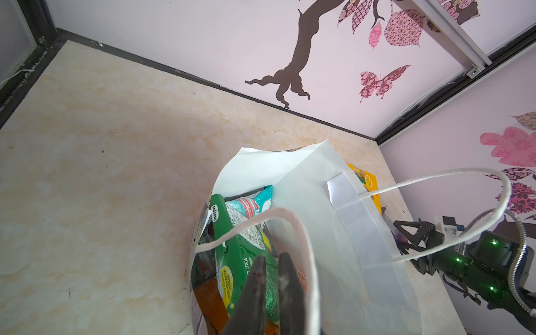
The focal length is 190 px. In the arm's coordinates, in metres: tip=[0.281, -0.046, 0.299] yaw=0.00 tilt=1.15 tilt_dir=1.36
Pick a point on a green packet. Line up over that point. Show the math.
Green packet: at (237, 253)
Where the gripper would land: (191, 297)
Error right in the image: about 0.015 m
Error up in the image: about 0.028 m
Image right, in the arm's axes = (cos(yaw), sin(yaw)) = (cos(0.00), sin(0.00)) = (1.000, 0.000)
Image up, in the arm's axes = (-sin(yaw), cos(yaw)) = (0.000, 1.000)
Move = error right * image right + error up * image up = 0.015 * (1.000, 0.000) + 0.028 * (0.000, 1.000) = (0.015, 0.028) m
Target = tip + move = (0.281, -0.046) + (0.015, 0.028) = (0.296, -0.018) m
Length of the move = sqrt(0.015^2 + 0.028^2) = 0.032 m
Lined up to begin with (within 0.02 m)? 0.032 >= 0.02, so no
